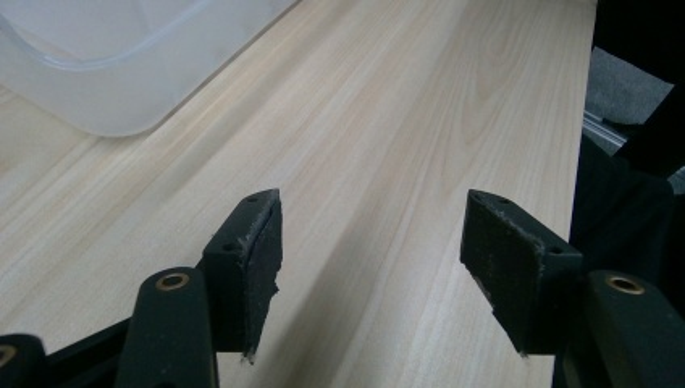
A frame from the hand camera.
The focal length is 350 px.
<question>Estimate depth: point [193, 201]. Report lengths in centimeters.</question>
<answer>Roughly 15.0 cm from the viewpoint.</answer>
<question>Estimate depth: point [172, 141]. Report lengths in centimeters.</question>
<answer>Roughly 16.2 cm from the viewpoint.</answer>
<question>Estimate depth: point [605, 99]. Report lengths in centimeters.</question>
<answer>Roughly 135.4 cm from the viewpoint.</answer>
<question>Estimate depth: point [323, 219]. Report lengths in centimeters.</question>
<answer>Roughly 15.9 cm from the viewpoint.</answer>
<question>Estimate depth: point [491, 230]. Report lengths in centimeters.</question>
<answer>Roughly 7.6 cm from the viewpoint.</answer>
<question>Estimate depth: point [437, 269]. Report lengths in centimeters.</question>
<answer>Roughly 15.8 cm from the viewpoint.</answer>
